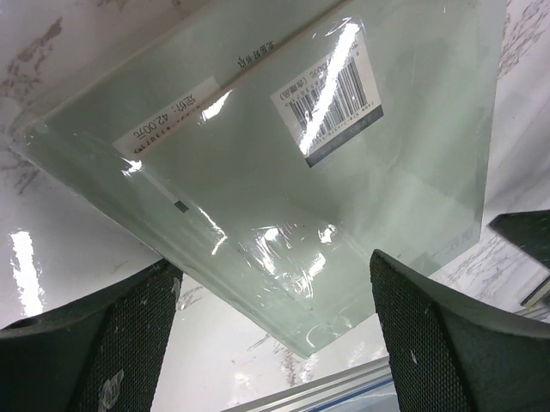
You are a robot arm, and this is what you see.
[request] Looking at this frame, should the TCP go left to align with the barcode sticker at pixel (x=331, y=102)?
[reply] No
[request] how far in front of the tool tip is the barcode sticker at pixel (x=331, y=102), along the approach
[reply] Estimated 1.5 centimetres.
